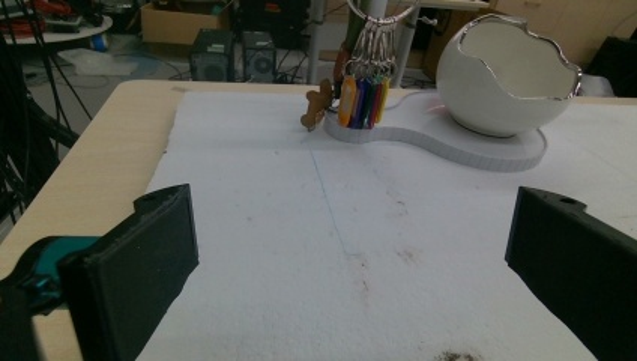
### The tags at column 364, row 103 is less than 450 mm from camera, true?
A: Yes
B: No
A

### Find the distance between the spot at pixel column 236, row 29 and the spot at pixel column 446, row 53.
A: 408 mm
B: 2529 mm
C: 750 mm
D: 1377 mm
B

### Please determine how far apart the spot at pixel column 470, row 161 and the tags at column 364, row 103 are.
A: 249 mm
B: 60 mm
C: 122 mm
C

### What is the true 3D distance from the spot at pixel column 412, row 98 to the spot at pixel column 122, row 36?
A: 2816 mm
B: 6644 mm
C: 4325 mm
A

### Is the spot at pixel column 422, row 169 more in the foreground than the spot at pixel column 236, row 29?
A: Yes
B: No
A

